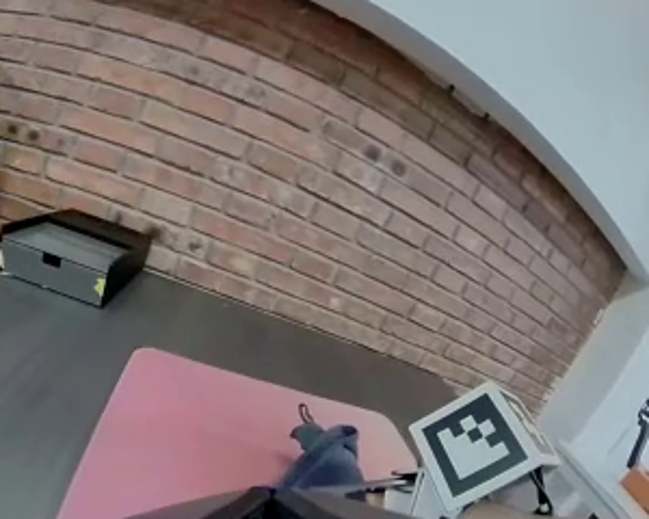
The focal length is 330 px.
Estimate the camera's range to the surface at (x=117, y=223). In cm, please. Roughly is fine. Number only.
65
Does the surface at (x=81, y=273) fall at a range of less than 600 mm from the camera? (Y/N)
Y.
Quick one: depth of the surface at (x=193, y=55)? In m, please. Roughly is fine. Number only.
0.63
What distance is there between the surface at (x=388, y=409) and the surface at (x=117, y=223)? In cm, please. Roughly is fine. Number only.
70
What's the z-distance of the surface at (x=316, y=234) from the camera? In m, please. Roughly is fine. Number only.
0.78
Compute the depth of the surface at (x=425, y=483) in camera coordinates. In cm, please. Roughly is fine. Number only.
18
